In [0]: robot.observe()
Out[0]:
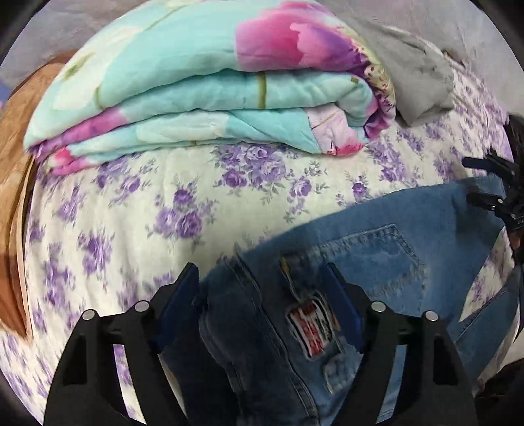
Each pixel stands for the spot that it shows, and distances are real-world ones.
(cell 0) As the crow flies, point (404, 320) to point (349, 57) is 17 cm.
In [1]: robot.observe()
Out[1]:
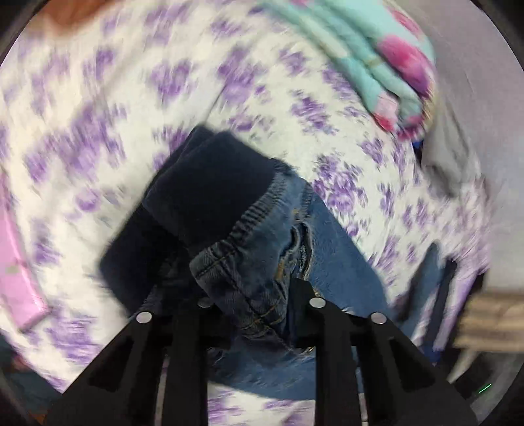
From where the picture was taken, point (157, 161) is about 13 cm away.
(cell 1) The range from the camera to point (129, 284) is 11 cm.
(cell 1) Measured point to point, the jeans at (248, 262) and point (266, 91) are 16 cm apart.
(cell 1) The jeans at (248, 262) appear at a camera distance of 8 cm.
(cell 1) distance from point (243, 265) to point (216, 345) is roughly 3 cm
